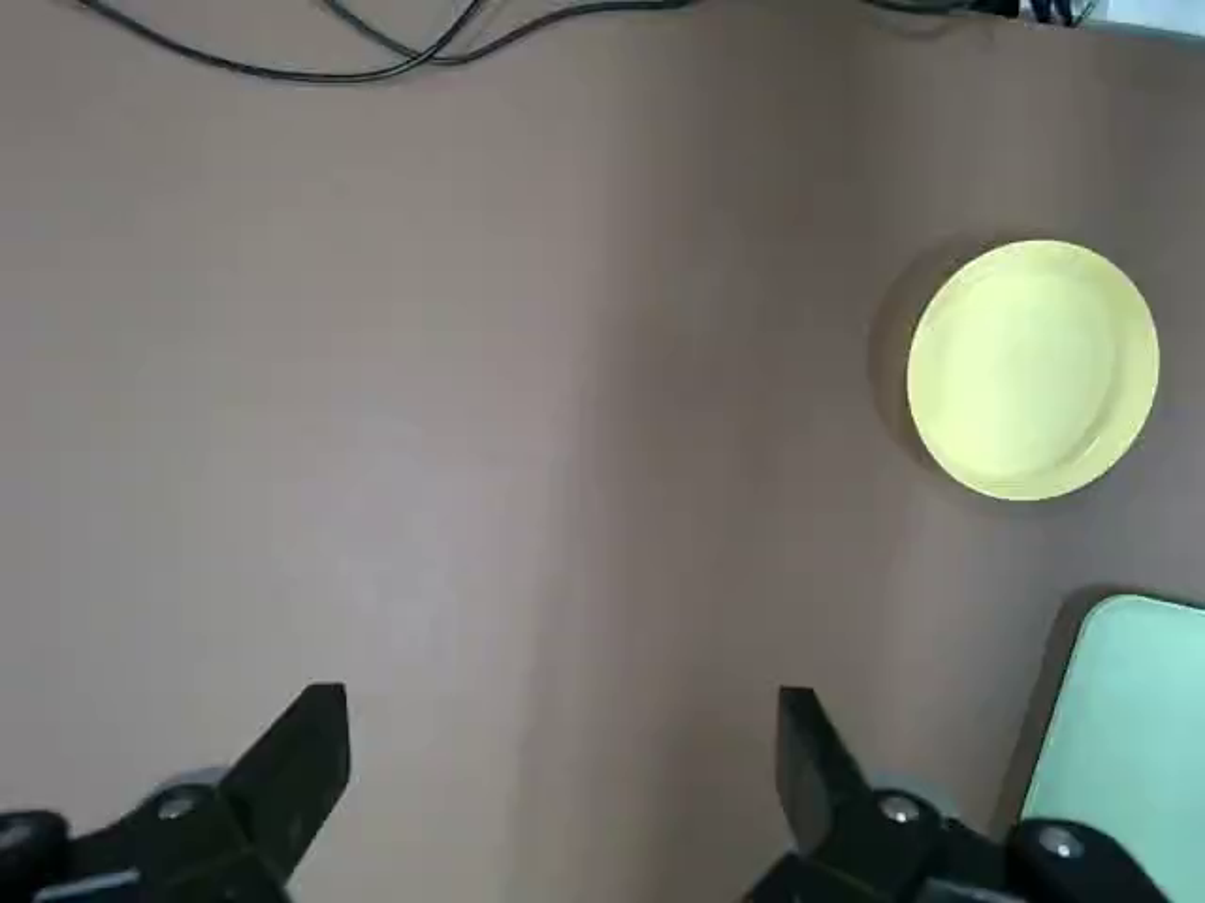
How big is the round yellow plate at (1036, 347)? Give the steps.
True span ≈ 18.6 cm
Edge pixels: (1033, 241), (1033, 499)
Span in the image = 499 − 241 = 258 px
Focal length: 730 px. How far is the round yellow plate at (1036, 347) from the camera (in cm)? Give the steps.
Distance = focal length × true span / span in the image = 730 × 18.6 / 258 = 52.6 cm
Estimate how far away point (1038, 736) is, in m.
0.573
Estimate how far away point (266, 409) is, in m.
0.520
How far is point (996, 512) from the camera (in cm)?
55.0
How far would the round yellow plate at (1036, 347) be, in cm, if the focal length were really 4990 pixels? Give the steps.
Distance = focal length × true span / span in the image = 4990 × 18.6 / 258 = 359.7 cm
